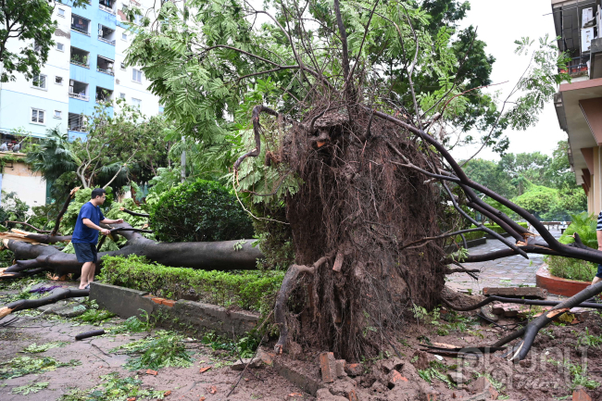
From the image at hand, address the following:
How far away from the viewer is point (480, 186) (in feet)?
9.82

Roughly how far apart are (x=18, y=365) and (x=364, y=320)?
12.1 ft

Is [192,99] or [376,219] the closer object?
[376,219]

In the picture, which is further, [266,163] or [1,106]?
[1,106]

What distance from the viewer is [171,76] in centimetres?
476

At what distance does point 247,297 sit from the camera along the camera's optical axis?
457 cm

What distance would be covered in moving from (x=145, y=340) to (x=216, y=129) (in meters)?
3.28

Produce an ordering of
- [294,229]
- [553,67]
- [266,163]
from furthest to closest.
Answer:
[553,67], [294,229], [266,163]

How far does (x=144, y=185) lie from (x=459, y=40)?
2180cm

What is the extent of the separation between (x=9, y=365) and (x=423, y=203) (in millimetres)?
4948

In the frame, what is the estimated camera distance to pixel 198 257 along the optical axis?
21.7ft

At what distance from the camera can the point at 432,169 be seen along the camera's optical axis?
432 cm

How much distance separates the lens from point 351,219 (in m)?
3.14

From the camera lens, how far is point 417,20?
7.45 metres

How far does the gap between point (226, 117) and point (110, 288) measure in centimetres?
372

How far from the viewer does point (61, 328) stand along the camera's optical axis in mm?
5508

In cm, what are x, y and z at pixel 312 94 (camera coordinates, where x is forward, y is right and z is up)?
(359, 11, 101)

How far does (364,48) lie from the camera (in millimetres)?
5141

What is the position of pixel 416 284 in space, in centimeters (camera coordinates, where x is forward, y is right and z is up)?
(469, 144, -105)

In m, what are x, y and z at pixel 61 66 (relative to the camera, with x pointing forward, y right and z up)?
(30.09, -19.14, 10.74)

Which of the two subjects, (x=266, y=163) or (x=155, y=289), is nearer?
(x=266, y=163)

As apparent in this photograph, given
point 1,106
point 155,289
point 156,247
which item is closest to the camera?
point 155,289

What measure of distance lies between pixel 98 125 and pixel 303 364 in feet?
72.9
